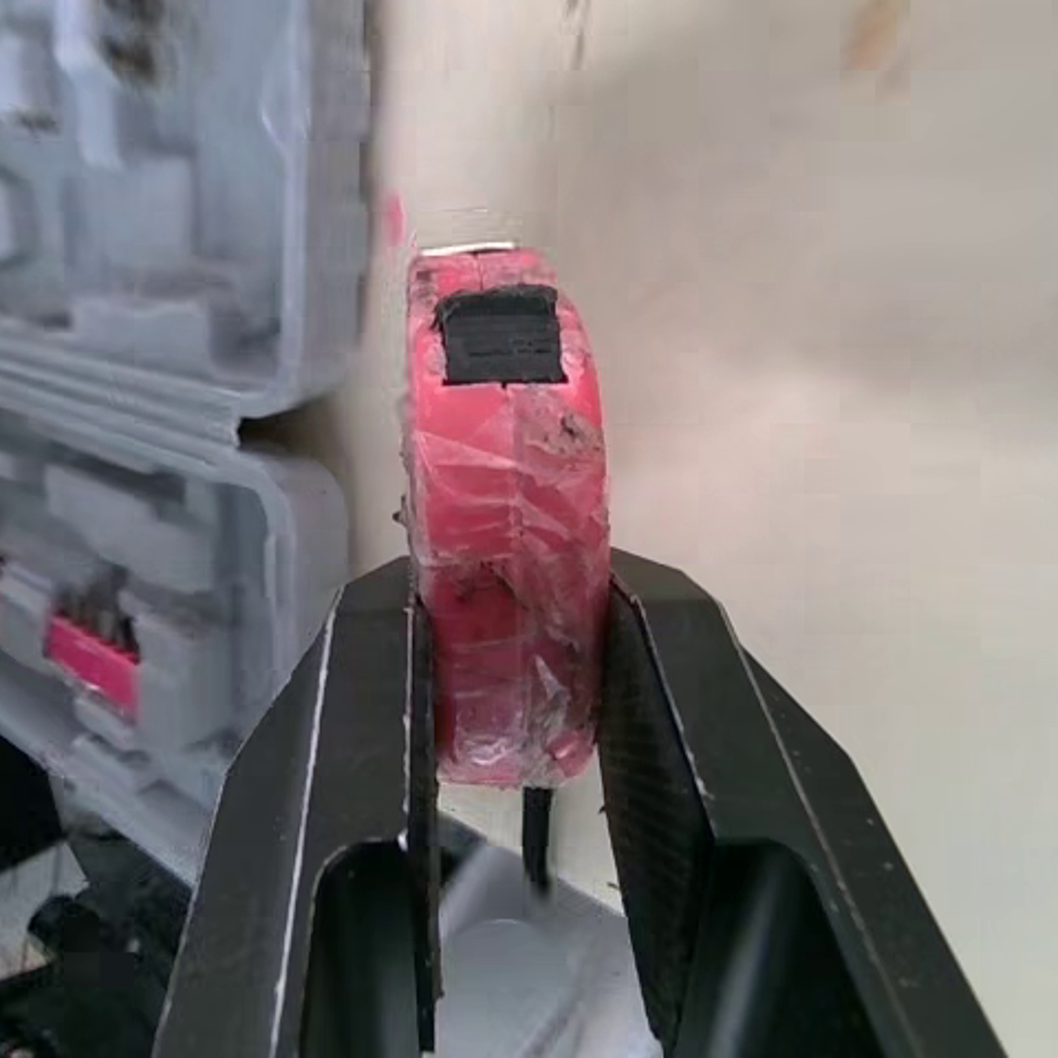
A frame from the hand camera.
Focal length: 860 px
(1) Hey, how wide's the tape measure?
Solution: About 0.7 in.
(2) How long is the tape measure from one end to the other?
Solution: 2.2 in, roughly.
